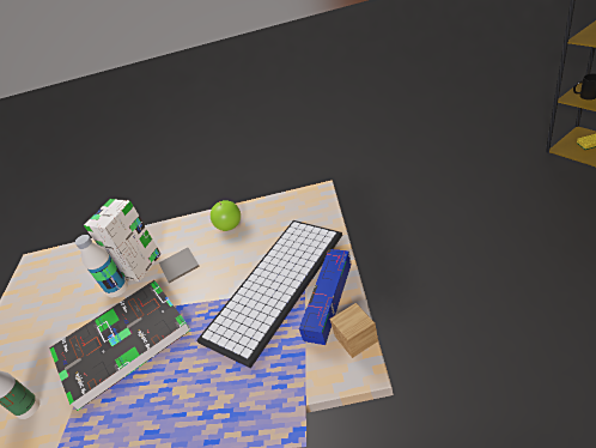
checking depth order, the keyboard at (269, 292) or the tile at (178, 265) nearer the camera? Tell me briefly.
Should be the keyboard.
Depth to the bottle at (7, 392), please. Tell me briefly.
Its depth is about 78.7 centimeters.
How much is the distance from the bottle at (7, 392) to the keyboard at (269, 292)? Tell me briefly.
Around 49.1 centimeters.
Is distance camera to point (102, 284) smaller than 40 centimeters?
no
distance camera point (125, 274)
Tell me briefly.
Roughly 104.9 centimeters from the viewpoint.
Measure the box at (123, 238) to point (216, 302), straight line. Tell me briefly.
Straight line: 25.0 centimeters.
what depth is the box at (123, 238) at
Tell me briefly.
Roughly 98.7 centimeters.
